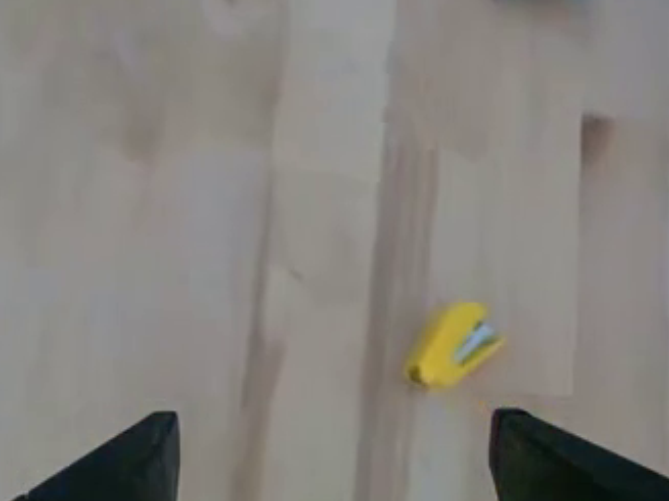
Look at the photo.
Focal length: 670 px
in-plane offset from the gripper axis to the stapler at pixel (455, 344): right by 6.1 centimeters; down by 4.2 centimeters
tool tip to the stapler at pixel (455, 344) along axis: 14.3 centimeters
